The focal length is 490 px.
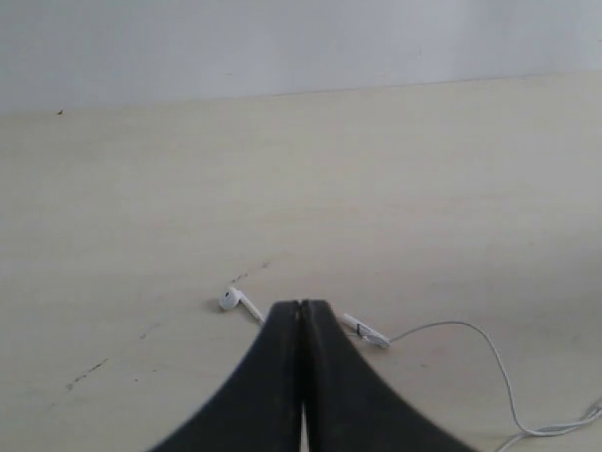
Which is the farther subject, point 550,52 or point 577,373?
point 550,52

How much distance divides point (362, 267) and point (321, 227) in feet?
0.20

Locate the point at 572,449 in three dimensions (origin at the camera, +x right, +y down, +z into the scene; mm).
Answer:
(145, 119, 269)

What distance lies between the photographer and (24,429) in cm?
29.1

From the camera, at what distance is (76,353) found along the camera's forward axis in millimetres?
333

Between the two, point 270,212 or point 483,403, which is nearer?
point 483,403

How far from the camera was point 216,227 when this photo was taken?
0.43m

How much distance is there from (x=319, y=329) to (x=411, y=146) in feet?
1.53

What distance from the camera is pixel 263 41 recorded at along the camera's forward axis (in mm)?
625

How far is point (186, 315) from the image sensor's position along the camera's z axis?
13.96 inches

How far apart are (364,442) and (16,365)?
335 mm

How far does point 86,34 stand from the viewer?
0.60 metres

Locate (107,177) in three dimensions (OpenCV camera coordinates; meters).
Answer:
(-0.203, -0.051, 0.510)

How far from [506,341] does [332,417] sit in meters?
0.29

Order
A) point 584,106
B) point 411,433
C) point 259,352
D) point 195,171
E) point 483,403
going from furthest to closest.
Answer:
point 584,106 > point 195,171 > point 483,403 > point 259,352 > point 411,433

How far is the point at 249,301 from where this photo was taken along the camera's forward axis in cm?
36.1

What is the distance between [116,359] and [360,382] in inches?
11.30

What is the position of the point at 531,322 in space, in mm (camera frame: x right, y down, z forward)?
(155, 65, 337)

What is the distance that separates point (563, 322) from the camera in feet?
1.10

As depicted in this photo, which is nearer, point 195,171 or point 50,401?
point 50,401

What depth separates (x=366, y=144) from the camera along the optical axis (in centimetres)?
54.5

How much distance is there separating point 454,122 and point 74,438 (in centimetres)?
49.4

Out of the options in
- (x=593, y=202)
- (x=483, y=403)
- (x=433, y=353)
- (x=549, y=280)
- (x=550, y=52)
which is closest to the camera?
(x=483, y=403)
